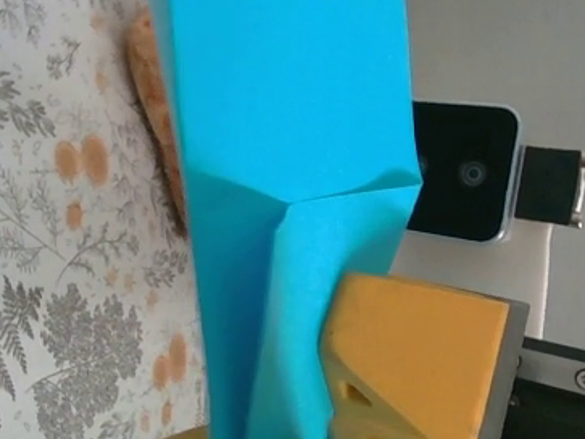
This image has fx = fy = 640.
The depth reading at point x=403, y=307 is 11.5 centimetres.
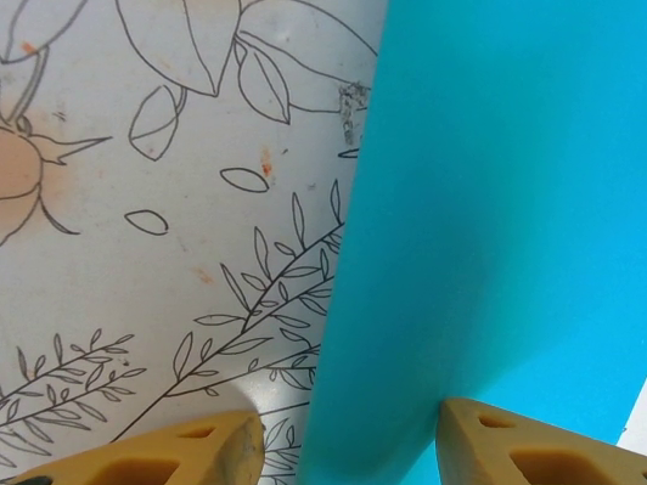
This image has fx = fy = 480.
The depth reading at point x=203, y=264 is 7.6 centimetres.
